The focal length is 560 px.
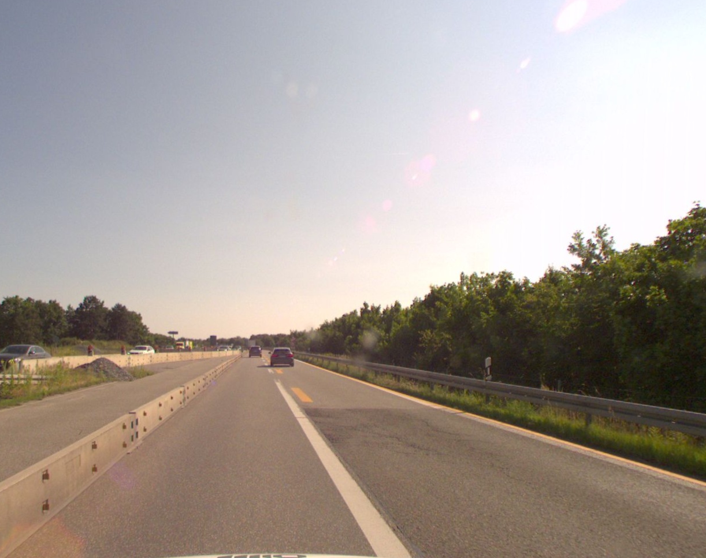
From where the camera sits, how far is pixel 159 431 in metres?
9.14

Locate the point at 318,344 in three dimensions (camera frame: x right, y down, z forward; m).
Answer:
(-5.43, 9.05, 77.40)

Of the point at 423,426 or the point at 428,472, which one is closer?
the point at 428,472

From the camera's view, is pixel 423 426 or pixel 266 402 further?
pixel 266 402

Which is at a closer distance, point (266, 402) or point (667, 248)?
point (266, 402)

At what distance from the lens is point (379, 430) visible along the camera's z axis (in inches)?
400

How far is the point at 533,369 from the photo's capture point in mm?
22679

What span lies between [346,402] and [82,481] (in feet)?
33.7

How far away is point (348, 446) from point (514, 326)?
16040 mm

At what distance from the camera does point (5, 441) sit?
789 cm

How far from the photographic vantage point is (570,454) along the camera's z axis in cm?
867

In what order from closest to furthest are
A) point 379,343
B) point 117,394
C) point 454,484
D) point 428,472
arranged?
point 454,484
point 428,472
point 117,394
point 379,343

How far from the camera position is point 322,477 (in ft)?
20.3

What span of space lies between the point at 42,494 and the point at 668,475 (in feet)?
24.2

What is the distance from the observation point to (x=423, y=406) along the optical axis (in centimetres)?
1483

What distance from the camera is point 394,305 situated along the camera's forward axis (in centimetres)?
5098

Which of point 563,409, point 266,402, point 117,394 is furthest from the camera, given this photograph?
point 117,394

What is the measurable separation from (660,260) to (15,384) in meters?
20.3

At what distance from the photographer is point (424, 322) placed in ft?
124

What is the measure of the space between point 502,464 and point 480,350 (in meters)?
19.9

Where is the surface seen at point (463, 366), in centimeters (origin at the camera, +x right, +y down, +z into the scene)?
(511, 436, 2869)

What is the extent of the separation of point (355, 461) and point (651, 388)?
37.9ft

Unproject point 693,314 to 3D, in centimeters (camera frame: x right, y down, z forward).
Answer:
(844, 101, 1614)
